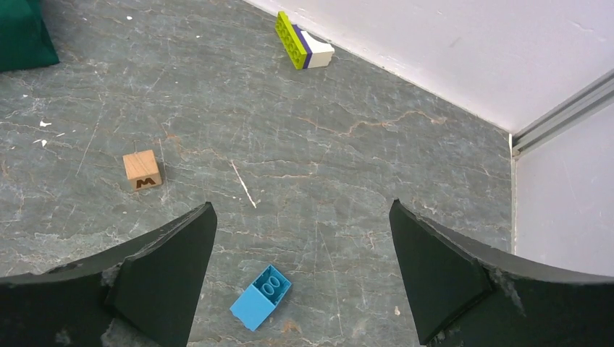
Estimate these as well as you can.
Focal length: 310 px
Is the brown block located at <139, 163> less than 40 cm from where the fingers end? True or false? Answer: true
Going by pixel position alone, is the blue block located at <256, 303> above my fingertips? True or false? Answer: false
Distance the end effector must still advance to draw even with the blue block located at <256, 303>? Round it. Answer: 1 cm
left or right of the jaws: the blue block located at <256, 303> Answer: left
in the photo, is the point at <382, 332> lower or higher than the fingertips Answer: lower
